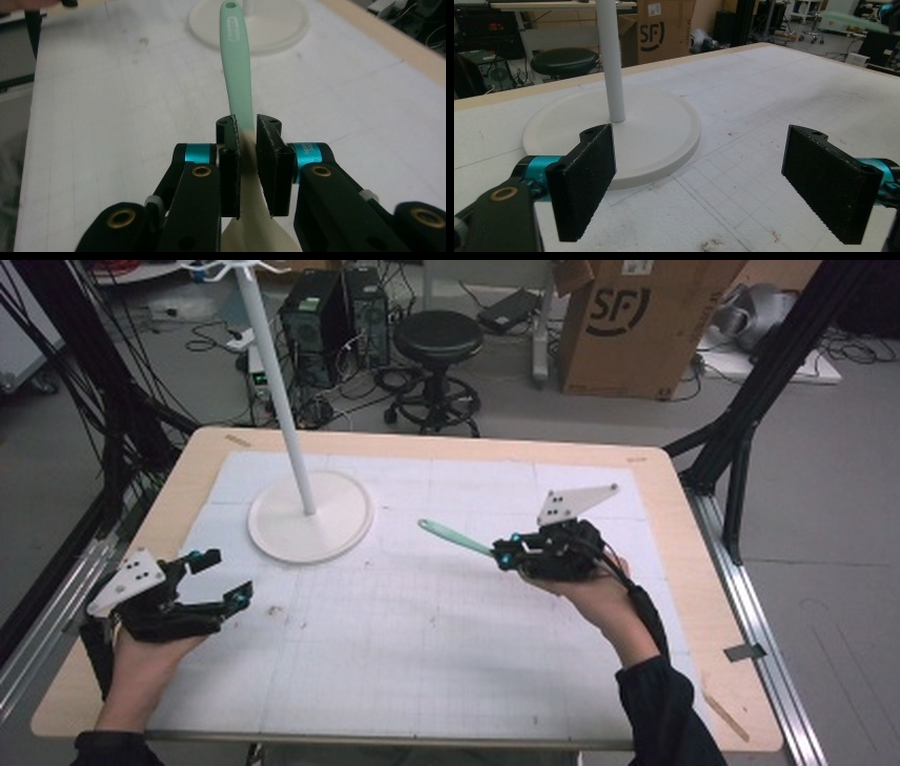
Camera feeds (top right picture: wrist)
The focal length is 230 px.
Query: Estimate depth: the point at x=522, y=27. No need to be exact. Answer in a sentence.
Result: Measured from the camera, the point at x=522, y=27 is 1474 millimetres away.
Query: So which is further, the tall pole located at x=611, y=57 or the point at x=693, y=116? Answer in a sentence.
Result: Of the tall pole located at x=611, y=57 and the point at x=693, y=116, the one sitting further away is the point at x=693, y=116.
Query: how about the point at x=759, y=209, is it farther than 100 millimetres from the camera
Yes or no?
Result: yes
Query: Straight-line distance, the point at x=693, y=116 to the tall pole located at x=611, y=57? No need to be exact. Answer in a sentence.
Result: The 3D distance between the point at x=693, y=116 and the tall pole located at x=611, y=57 comes to 129 millimetres.
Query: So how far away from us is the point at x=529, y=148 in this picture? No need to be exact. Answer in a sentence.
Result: The distance from the camera to the point at x=529, y=148 is 235 millimetres.
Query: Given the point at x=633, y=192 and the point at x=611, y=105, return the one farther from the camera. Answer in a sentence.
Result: Seen from the camera, of the point at x=633, y=192 and the point at x=611, y=105 the further one is the point at x=611, y=105.
